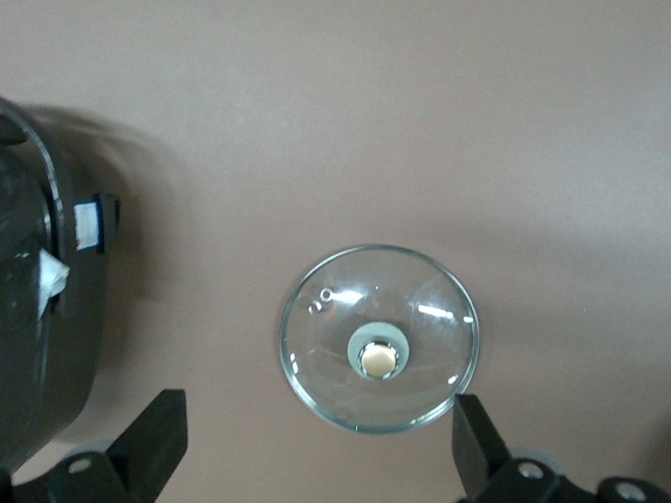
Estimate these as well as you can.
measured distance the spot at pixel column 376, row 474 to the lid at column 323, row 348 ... 7.3 inches.
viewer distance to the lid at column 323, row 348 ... 22.1 inches.
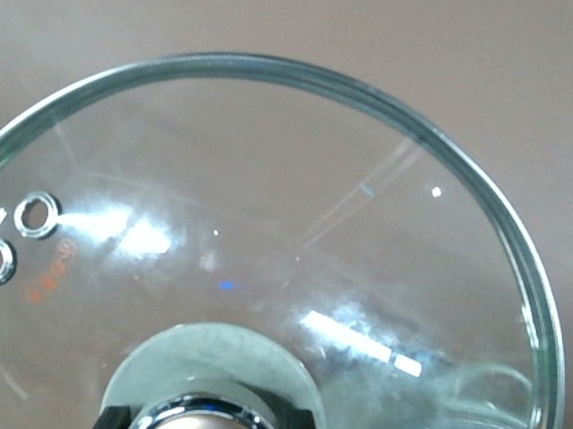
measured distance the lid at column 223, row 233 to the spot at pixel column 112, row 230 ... 1.6 inches.
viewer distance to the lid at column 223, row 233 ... 7.6 inches.
